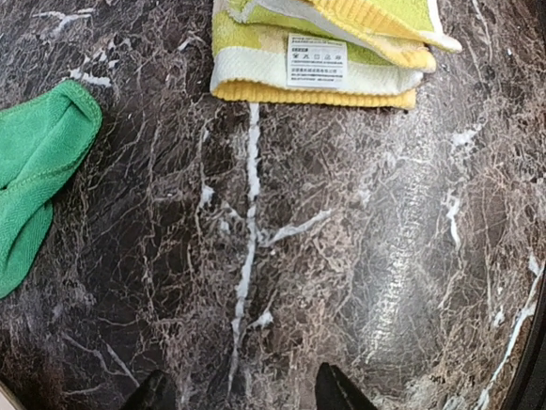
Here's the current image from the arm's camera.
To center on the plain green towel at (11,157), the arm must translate left.
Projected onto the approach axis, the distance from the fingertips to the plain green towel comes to 109 millimeters.
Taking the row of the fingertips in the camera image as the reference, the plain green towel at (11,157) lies above it.
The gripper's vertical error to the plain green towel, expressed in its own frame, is 50 millimeters up.
